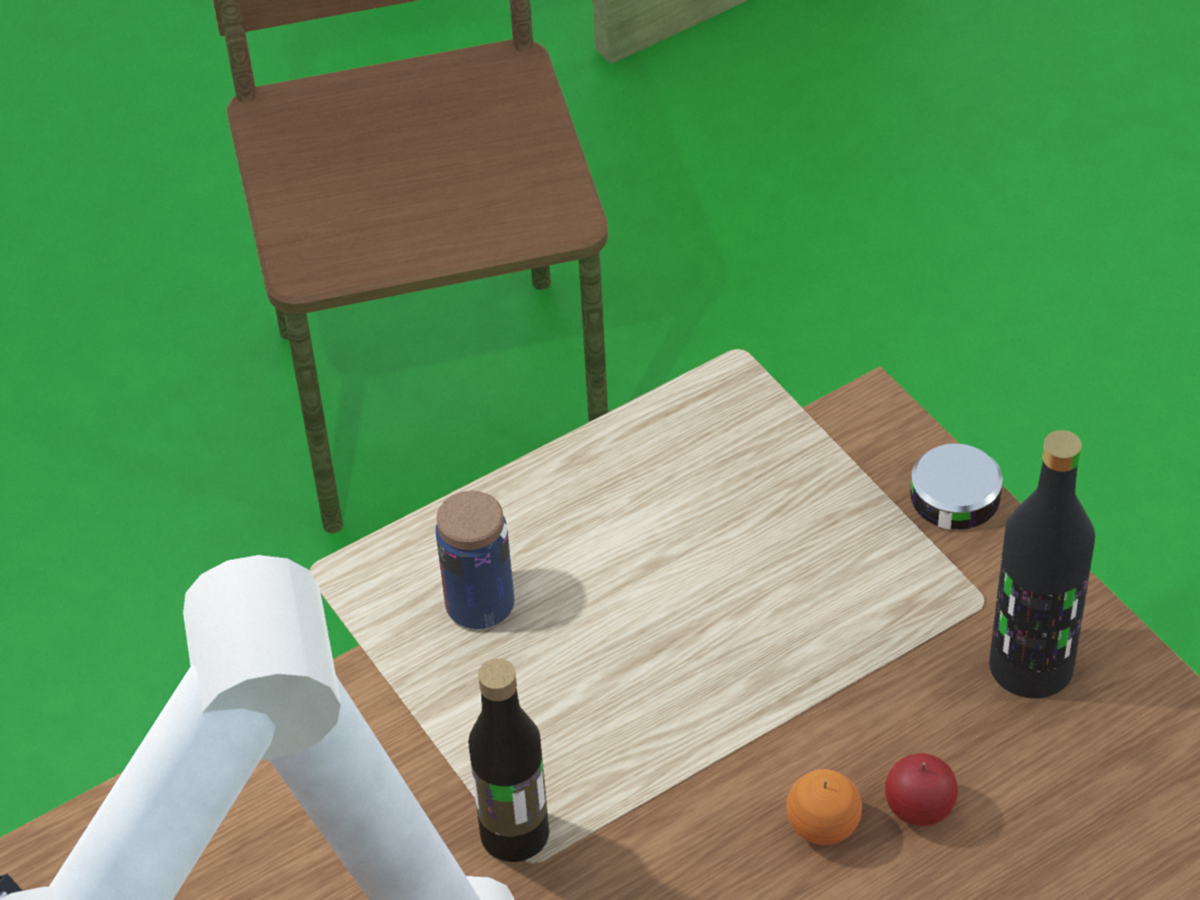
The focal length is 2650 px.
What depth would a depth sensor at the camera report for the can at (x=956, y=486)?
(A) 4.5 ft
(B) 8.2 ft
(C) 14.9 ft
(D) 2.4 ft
B
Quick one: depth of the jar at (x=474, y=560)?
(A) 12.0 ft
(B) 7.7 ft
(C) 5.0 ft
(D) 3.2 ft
B
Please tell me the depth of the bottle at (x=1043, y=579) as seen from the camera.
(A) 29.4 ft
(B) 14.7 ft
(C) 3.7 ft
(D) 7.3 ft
D
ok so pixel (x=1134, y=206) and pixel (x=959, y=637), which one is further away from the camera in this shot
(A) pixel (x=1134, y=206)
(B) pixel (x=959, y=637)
A
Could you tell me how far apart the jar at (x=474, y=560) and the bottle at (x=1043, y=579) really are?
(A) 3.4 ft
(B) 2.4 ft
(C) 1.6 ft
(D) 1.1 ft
C
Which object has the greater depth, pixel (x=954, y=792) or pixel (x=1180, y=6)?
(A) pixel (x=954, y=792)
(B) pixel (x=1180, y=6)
B
